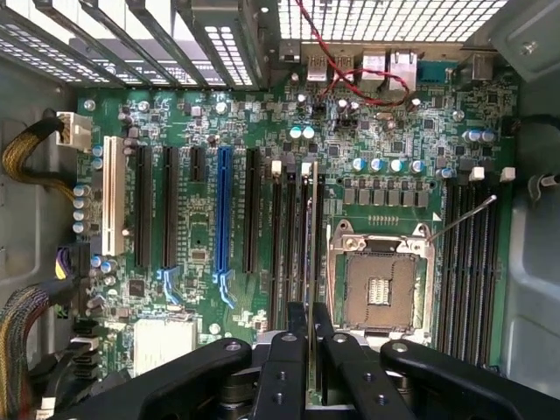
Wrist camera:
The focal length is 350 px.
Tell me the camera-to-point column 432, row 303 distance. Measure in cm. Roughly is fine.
~25 cm

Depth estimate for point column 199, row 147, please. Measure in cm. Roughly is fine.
~25 cm

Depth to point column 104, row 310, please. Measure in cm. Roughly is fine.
~26 cm

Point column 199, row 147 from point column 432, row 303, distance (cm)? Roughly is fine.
~20 cm

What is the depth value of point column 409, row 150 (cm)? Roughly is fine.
~25 cm

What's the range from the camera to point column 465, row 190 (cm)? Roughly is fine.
~24 cm

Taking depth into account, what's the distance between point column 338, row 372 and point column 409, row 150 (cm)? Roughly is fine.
~19 cm

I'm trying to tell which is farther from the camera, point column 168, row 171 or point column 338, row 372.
point column 168, row 171

